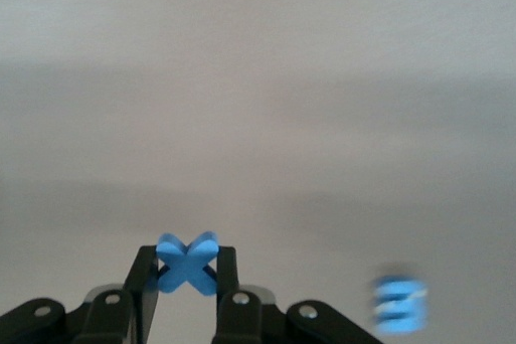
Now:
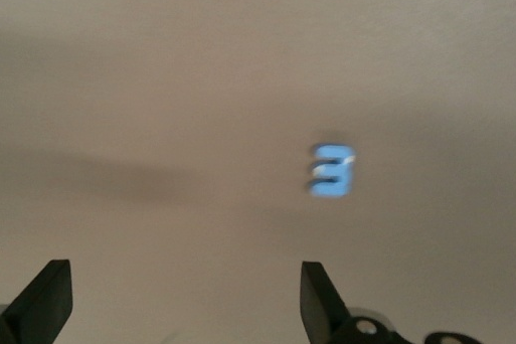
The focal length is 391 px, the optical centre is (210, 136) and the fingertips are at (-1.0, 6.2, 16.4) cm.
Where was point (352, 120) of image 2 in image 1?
[417, 251]
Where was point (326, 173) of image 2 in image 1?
[393, 309]
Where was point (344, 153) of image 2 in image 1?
[413, 287]
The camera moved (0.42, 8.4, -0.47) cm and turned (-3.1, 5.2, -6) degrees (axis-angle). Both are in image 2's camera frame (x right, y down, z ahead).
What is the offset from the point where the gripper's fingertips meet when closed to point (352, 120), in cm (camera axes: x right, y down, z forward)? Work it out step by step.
Same point in image 1: (417, 251)
Lens distortion: small
Without the rotation = (417, 251) rotated by (3.1, -5.2, 6) degrees = (360, 242)
Shift in y = 242 - 120 = 122 px
Pixels from centre = 242 - 136 = 106 px
Depth = (focal length × move down - pixels from centre × move ahead) / shift = (391 × 8.4 - 106 × (-0.47)) / 122 = (3284.4 - (-49.82)) / 122 = 3334.22 / 122 = 27.3 cm
Right of the camera = (x - centre x) × depth / focal length = (352 - 210) × 27.3 / 391 = 9.9 cm
Down from the camera = (y - centre y) × depth / focal length = (120 - 136) × 27.3 / 391 = -1.1 cm
From the fingertips = (right, down, depth) - fingertips = (9.9, -1.1, 27.3) - (-1.0, 6.2, 16.4) = (10.9, -7.3, 10.9) cm
Would the fingertips close on that exact spot? no
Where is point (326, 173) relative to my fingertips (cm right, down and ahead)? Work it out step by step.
Same point in image 1: (393, 309)
Lens distortion: small
Without the rotation = (393, 309) rotated by (3.1, -5.2, 6) degrees = (331, 294)
Shift in y = 294 - 173 = 121 px
Pixels from centre = 294 - 136 = 158 px
Depth = (focal length × move down - pixels from centre × move ahead) / shift = (391 × 8.4 - 158 × (-0.47)) / 121 = (3284.4 - (-74.26)) / 121 = 3358.66 / 121 = 27.8 cm
Right of the camera = (x - centre x) × depth / focal length = (326 - 210) × 27.8 / 391 = 8.2 cm
Down from the camera = (y - centre y) × depth / focal length = (173 - 136) × 27.8 / 391 = 2.6 cm
From the fingertips = (right, down, depth) - fingertips = (8.2, 2.6, 27.8) - (-1.0, 6.2, 16.4) = (9.2, -3.6, 11.4) cm
Would the fingertips close on that exact spot? no
